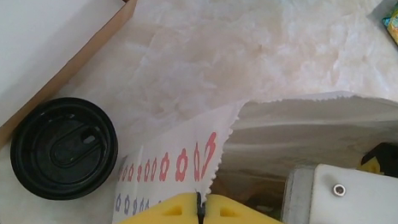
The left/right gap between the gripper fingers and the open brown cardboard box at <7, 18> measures 19 centimetres left.
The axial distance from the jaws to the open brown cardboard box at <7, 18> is 25 centimetres.
